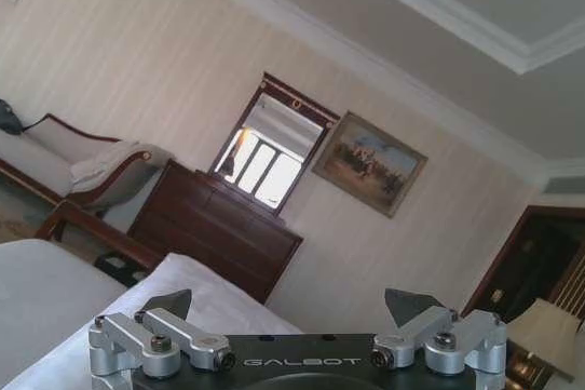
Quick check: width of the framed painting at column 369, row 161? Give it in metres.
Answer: Looks like 0.828 m.
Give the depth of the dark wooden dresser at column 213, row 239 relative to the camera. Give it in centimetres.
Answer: That's 319.3 cm.
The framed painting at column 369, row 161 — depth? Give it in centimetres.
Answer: I'd say 365.2 cm.
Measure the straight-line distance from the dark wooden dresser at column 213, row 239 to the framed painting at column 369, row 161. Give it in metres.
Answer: It comes to 1.499 m.
